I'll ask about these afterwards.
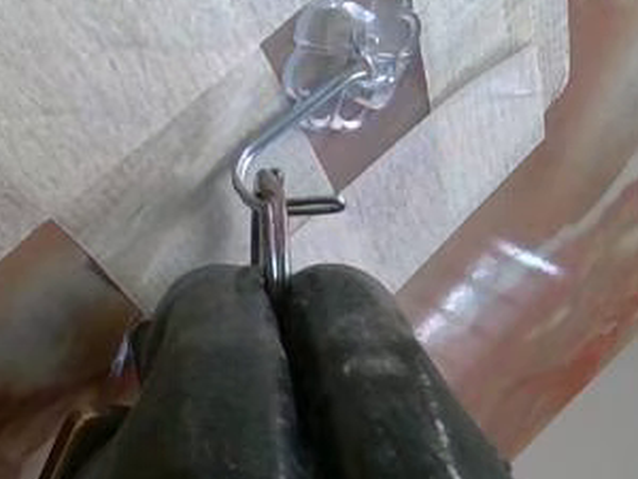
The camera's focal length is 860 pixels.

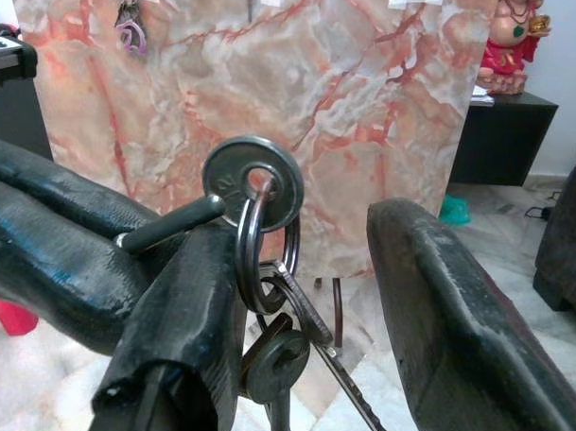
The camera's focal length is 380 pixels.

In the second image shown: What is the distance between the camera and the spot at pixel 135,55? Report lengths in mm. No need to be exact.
Looks like 753 mm.
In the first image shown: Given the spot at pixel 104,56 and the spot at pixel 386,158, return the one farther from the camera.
I think the spot at pixel 386,158.
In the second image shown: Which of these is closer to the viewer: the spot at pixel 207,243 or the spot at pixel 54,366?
The spot at pixel 207,243 is nearer.
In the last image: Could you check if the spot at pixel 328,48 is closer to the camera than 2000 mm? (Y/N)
Y
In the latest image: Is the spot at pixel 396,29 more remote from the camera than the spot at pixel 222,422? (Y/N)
Y
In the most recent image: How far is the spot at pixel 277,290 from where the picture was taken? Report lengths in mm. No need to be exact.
Roughly 97 mm from the viewpoint.
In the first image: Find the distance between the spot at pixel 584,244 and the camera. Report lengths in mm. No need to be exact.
Depth: 235 mm.
